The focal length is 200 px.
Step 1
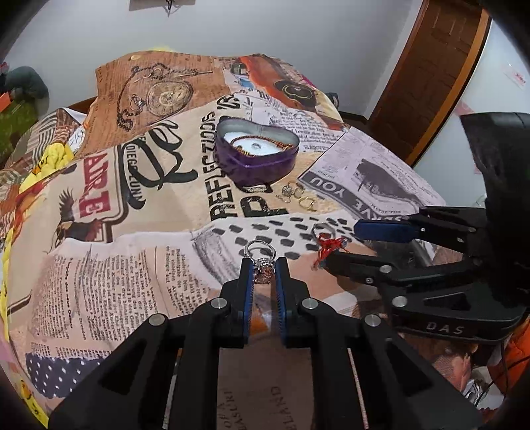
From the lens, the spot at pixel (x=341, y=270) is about 5 in away.
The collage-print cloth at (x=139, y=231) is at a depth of 6 in.
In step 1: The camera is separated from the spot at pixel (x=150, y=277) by 5 in.
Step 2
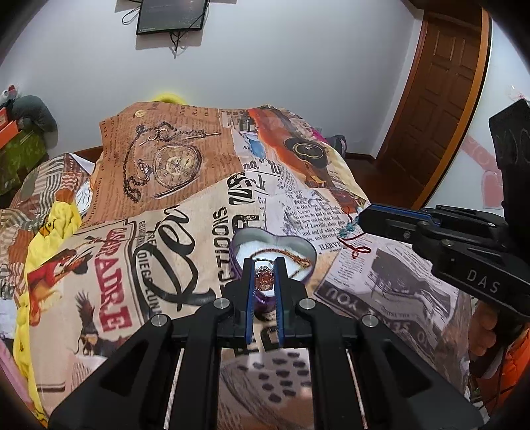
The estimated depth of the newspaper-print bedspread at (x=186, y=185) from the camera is 17 in.
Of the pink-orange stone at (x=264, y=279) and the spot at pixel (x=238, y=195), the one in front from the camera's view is the pink-orange stone at (x=264, y=279).
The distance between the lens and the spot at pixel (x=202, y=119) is 24 in.
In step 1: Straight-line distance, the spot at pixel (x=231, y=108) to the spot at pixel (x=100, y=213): 9 in.
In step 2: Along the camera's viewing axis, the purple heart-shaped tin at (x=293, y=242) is 10 in out.
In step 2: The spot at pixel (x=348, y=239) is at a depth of 12 in.
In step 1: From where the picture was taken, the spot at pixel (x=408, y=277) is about 3 in away.
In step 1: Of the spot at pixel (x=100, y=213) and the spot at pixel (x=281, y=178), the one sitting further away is the spot at pixel (x=281, y=178).
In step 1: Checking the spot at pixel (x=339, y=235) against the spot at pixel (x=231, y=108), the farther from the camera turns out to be the spot at pixel (x=231, y=108).
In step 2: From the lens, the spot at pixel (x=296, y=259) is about 9 in away.
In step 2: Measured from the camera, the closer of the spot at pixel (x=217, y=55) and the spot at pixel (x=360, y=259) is the spot at pixel (x=360, y=259).
